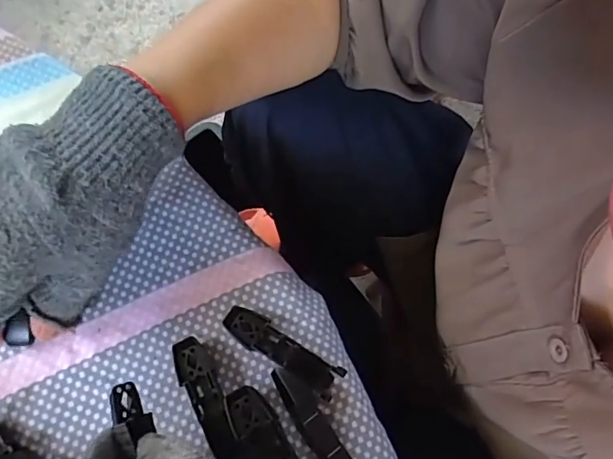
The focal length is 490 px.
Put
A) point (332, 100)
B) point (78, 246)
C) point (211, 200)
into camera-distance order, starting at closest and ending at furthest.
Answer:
point (78, 246) < point (211, 200) < point (332, 100)

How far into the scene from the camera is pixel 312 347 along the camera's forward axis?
26.7 cm

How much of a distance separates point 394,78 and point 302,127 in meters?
0.082

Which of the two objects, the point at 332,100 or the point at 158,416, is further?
the point at 332,100

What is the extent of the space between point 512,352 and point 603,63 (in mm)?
163

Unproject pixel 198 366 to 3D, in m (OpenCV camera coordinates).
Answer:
(-0.057, 0.072, 0.258)

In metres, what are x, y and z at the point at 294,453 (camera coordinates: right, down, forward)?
(-0.006, 0.115, 0.248)

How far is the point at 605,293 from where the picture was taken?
0.260 m

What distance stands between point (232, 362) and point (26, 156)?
141mm

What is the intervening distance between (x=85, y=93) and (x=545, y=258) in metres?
0.247

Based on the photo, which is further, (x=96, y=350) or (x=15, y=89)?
(x=15, y=89)

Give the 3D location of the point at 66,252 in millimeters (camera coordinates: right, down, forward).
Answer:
(-108, 11, 222)

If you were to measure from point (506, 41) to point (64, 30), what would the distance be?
56.94 inches

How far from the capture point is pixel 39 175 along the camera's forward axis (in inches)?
8.39

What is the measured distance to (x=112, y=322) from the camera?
10.68 inches

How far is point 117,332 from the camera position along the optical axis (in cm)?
26.9

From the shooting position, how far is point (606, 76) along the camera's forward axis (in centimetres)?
20.8

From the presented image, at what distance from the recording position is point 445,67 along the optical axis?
11.51 inches

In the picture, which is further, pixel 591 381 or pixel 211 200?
pixel 211 200

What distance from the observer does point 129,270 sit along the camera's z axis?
0.281 m

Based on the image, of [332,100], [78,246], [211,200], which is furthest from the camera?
[332,100]

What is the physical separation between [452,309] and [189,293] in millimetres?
166

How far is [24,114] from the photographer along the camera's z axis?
315 millimetres
